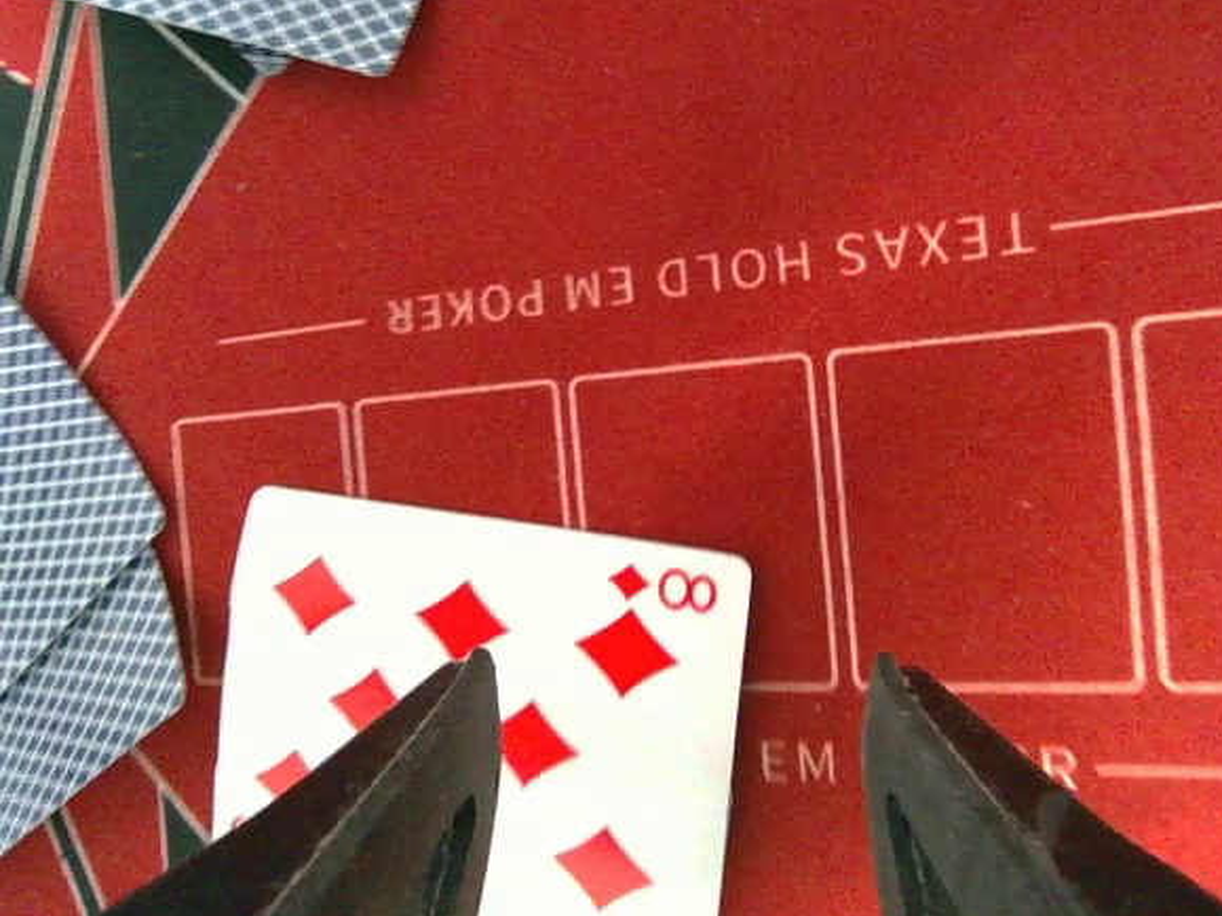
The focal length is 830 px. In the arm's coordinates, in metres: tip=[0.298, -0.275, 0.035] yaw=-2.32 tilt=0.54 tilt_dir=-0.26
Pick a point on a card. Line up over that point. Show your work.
Card: at (613, 636)
Where the gripper would land: (718, 669)
Error right in the image ≈ -0.015 m
Error up in the image ≈ 0.003 m
Image right, in the arm's axes = (cos(yaw), sin(yaw)) = (cos(-2.32), sin(-2.32)) = (-0.681, -0.732)
Image up, in the arm's axes = (-sin(yaw), cos(yaw)) = (0.732, -0.681)
Move = error right × image right + error up × image up = -0.015 × (-0.681, -0.732) + 0.003 × (0.732, -0.681) = (0.012, 0.009) m
Goal = tip + move = (0.298, -0.275) + (0.012, 0.009) = (0.310, -0.266) m
Distance to move = √(0.012² + 0.009²) = 0.015 m
Lined up before the move (within 0.02 m)? 0.015 < 0.02, so yes
